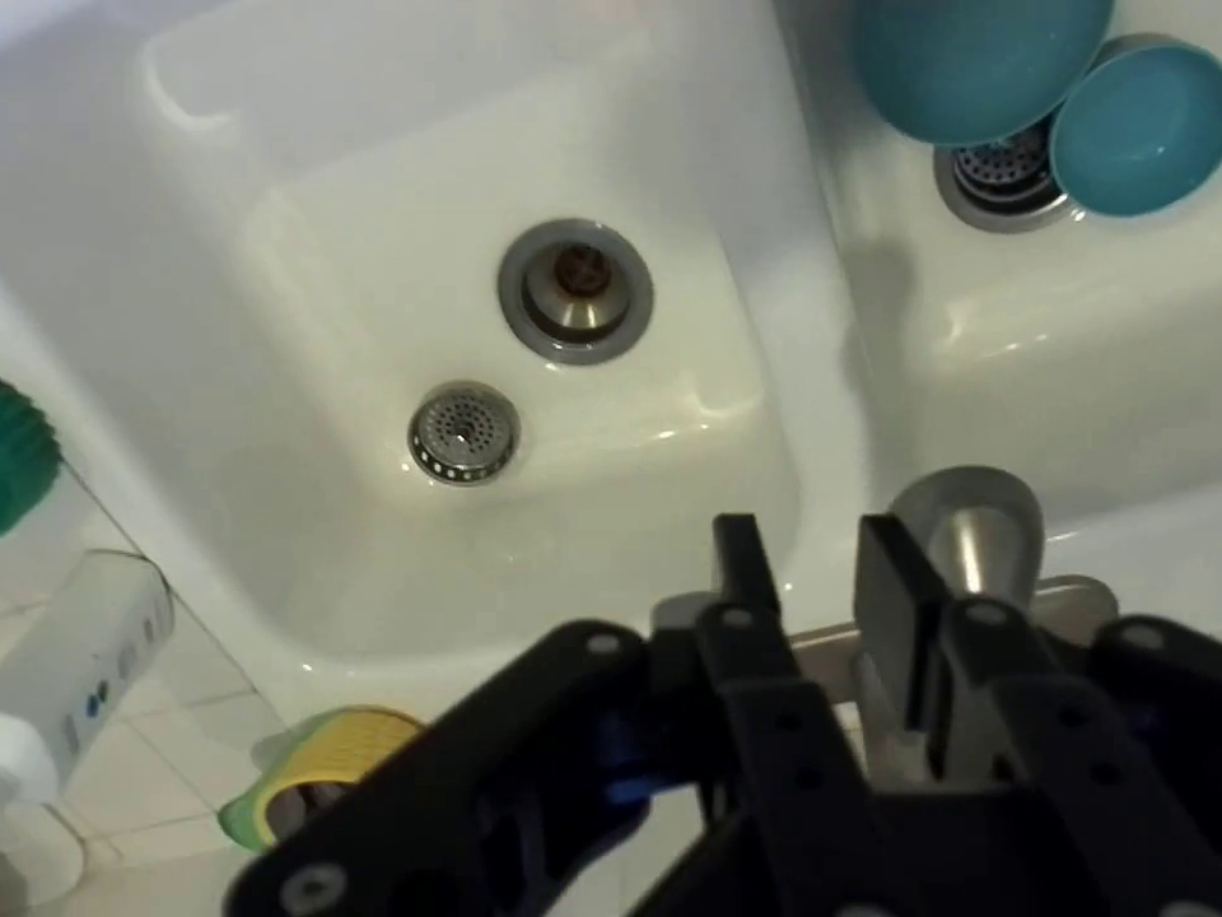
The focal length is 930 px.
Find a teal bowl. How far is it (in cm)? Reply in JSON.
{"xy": [976, 56], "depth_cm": 53.9}
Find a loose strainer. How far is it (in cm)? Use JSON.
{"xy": [466, 432], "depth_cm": 73.2}
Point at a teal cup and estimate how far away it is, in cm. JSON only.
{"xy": [1148, 129], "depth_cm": 57.4}
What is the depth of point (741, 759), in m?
0.093
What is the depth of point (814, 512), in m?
0.557
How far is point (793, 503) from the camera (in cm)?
59.1
